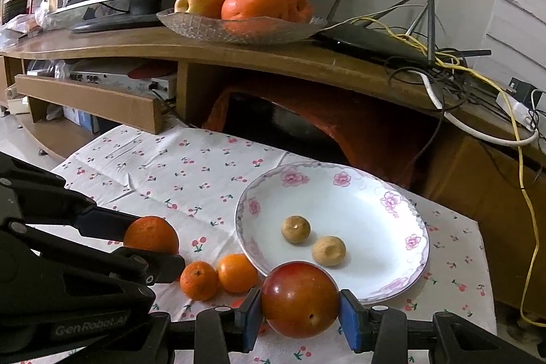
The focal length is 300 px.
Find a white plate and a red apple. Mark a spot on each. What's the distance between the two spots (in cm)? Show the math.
White plate: pixel (365, 187), depth: about 33.1 cm
Red apple: pixel (300, 299), depth: about 12.8 cm
Offset across the image: about 10.4 cm
Depth offset = 33.1 - 12.8 = 20.3 cm
Distance = sqrt(offset across the image^2 + depth offset^2) = sqrt(10.4^2 + 20.3^2) = 22.8 cm
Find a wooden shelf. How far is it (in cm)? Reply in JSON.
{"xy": [341, 67], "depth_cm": 31.2}
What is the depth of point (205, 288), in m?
0.218
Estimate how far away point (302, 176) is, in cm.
32.8
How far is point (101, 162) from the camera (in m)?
0.327
